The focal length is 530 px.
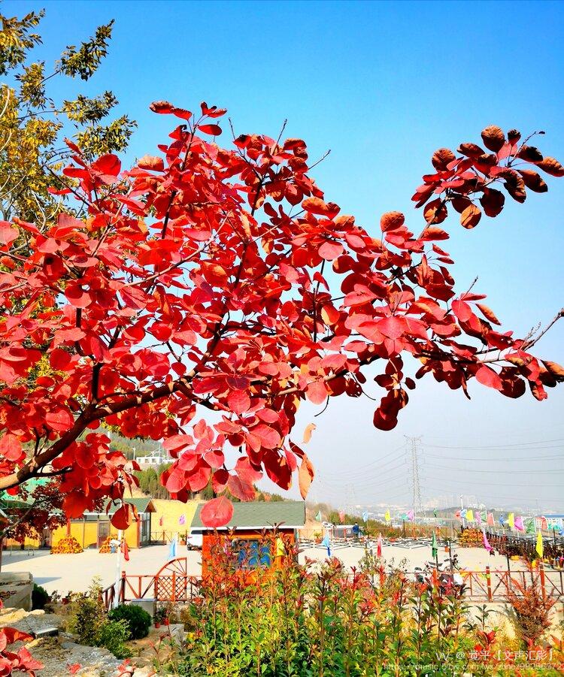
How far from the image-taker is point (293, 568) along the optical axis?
14.4 ft

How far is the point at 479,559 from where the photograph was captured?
22078mm

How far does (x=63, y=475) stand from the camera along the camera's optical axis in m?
2.06

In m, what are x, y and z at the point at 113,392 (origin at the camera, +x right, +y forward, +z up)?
(-0.60, 1.90, -0.19)

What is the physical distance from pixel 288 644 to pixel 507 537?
81.2 ft

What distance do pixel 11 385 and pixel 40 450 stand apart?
10.6 inches

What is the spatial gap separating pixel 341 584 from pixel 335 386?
4.85 meters

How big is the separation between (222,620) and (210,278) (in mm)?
3795

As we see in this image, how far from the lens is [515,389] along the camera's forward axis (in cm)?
125

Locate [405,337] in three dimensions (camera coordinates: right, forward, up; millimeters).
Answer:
(292, 1256, 2)

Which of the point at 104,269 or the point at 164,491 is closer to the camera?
the point at 104,269

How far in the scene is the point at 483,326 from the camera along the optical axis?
131cm

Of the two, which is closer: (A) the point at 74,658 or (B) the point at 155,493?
(A) the point at 74,658

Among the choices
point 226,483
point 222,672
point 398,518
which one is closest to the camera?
point 226,483

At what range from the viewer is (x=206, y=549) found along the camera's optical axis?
11.4 metres

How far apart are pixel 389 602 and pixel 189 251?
14.3ft

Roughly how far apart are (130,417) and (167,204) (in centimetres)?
91

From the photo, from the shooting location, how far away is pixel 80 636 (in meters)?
8.10

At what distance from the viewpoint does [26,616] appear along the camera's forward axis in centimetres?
916

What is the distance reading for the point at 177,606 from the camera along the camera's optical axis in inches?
441

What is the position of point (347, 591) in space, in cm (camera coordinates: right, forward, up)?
(56, 450, -214)

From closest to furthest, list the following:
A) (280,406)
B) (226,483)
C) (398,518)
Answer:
(226,483) < (280,406) < (398,518)

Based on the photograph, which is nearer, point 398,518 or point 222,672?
point 222,672
